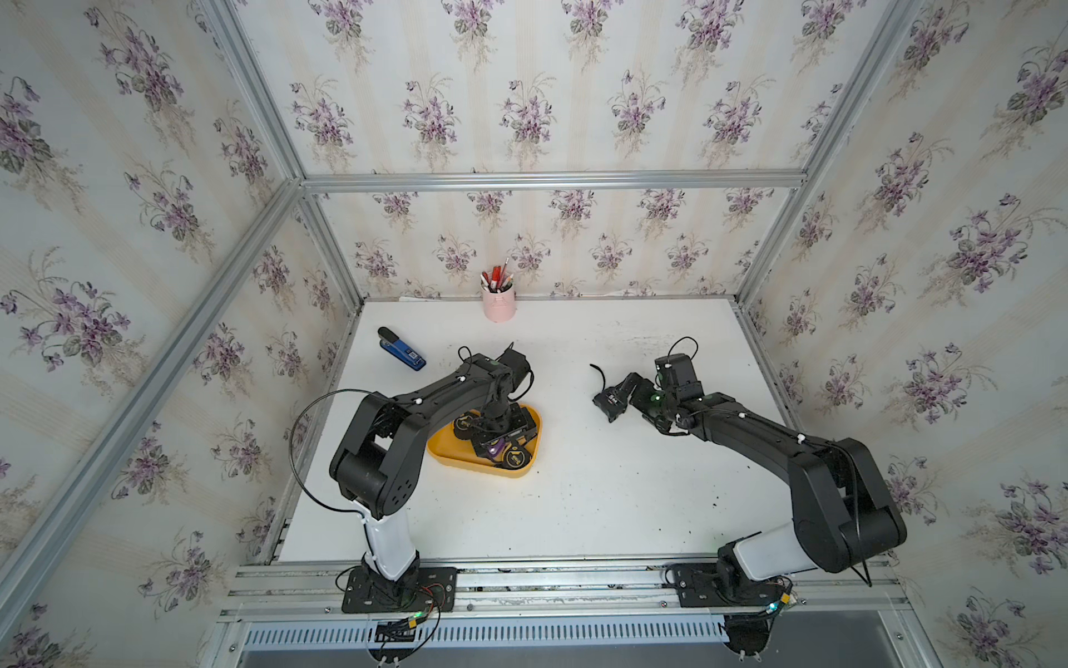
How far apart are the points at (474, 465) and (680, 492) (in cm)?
44.3
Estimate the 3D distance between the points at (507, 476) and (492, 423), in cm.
17.7
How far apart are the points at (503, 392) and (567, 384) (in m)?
0.36
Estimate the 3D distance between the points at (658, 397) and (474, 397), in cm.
37.6
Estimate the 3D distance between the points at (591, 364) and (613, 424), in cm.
17.7
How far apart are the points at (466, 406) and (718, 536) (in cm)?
59.0
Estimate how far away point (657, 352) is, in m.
1.11
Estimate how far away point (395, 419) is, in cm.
52.2
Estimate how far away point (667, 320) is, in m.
1.20
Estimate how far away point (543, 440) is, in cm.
95.5
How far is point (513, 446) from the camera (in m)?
0.89
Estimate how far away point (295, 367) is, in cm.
97.2
